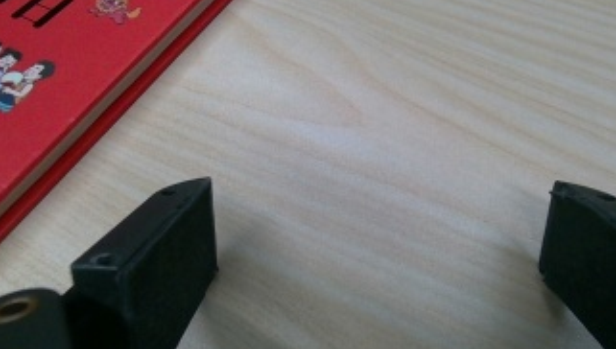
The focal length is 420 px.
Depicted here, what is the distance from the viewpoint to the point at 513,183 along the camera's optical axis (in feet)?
0.357

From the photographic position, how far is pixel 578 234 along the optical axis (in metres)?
0.073

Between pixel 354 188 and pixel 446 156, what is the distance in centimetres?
2.8

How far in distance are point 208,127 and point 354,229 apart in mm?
52

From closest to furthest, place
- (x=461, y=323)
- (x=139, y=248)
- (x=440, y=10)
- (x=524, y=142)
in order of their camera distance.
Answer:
(x=139, y=248) → (x=461, y=323) → (x=524, y=142) → (x=440, y=10)

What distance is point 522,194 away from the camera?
0.107 metres

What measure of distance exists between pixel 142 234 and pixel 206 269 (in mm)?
29

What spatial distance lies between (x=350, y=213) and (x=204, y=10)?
3.46 inches

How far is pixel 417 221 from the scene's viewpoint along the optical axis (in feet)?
0.345

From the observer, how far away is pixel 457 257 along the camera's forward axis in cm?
10.0

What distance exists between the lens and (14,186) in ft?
0.352

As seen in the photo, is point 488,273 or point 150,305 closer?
point 150,305

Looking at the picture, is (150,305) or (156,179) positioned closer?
(150,305)

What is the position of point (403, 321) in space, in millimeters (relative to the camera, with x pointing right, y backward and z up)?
(22, -94, -33)

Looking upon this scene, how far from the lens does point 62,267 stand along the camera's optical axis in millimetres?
106

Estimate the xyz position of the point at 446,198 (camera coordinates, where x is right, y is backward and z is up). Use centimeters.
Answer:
(3.7, -10.8, -0.6)

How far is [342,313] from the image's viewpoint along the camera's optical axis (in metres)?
0.096
